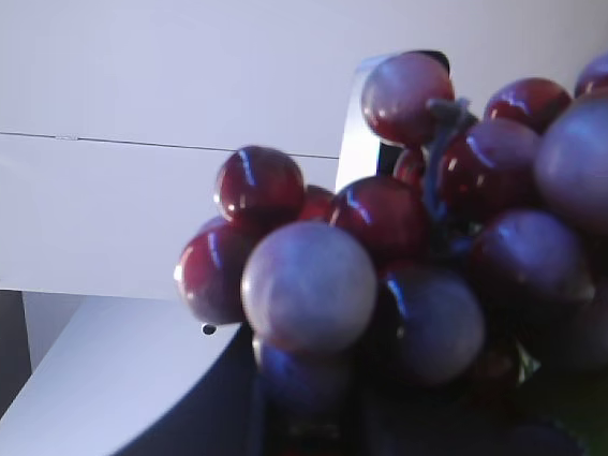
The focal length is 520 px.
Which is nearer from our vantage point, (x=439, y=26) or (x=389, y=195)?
(x=389, y=195)

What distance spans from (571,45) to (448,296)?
0.862m

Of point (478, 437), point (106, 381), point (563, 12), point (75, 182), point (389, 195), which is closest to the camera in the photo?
point (478, 437)

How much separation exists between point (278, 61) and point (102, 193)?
0.385 m

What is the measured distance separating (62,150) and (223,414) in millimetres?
903

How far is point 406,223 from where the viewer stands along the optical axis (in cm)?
9.2

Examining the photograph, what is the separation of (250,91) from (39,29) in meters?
0.319

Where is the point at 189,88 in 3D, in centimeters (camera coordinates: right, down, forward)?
(-18.0, -21.9, 82.0)

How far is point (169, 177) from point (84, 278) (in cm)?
28.3

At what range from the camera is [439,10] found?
767 millimetres

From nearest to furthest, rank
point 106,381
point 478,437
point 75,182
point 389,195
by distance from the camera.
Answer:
point 478,437 → point 389,195 → point 75,182 → point 106,381

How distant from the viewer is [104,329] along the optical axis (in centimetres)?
170.8

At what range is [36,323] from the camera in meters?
2.159

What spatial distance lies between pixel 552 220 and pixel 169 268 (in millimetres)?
971

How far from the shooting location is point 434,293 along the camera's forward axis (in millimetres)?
81

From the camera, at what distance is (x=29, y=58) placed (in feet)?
2.610

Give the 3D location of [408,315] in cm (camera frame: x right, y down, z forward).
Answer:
(1.6, 1.3, 7.9)

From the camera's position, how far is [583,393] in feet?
0.310

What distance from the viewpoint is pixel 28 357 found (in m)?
2.345

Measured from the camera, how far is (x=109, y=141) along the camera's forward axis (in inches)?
34.21

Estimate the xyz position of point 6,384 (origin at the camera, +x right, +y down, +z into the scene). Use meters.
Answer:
(-1.257, 0.660, 2.308)

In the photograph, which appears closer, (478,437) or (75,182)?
(478,437)
